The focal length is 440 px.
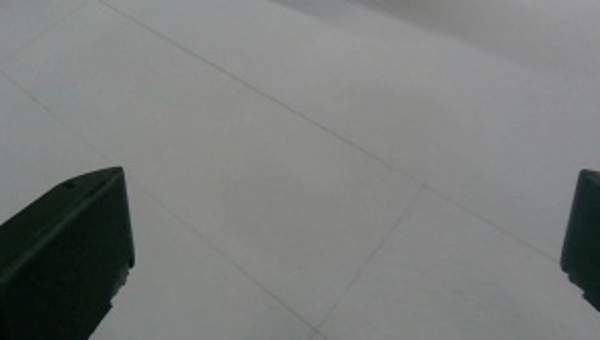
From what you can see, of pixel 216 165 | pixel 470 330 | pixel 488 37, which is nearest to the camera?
pixel 470 330

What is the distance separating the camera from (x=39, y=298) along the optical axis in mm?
63

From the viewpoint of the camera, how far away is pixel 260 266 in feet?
0.717

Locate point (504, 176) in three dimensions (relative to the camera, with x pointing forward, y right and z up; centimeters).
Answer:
(22.8, 10.7, -0.3)

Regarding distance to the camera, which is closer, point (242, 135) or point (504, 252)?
point (504, 252)

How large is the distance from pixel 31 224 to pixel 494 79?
0.258 metres

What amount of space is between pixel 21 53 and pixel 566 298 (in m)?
0.382

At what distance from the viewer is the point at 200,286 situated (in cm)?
21.7

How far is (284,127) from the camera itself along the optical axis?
0.261m

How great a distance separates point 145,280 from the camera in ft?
0.729

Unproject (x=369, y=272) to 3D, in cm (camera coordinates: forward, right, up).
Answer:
(21.1, 3.3, -4.9)

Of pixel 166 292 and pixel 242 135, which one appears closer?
pixel 166 292

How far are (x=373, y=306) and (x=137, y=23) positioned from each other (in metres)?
0.266

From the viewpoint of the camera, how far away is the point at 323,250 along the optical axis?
0.219 metres

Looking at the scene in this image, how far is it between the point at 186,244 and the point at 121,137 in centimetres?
8.9

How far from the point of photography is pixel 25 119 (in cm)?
29.0

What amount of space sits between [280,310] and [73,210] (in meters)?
0.150

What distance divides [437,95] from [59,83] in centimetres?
25.5

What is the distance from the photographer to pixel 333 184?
238 millimetres

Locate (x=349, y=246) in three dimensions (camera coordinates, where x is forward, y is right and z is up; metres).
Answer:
(0.218, 0.025, -0.038)

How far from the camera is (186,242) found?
9.07 inches

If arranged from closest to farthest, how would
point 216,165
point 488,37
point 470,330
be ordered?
point 470,330
point 216,165
point 488,37

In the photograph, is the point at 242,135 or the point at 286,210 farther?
the point at 242,135
